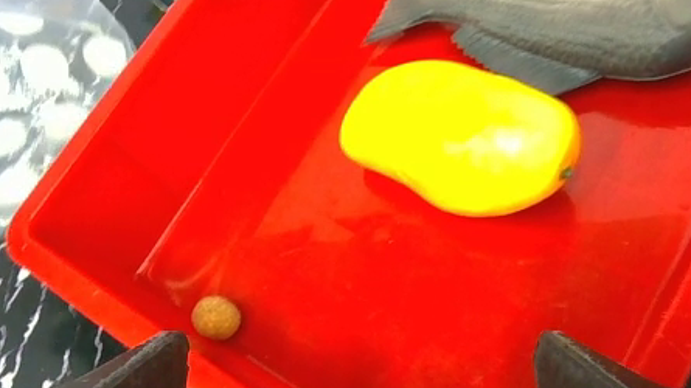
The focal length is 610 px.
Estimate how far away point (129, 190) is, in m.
0.330
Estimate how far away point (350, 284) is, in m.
0.312
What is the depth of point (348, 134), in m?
0.304
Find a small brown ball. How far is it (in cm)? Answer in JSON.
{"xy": [216, 317], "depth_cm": 30.6}
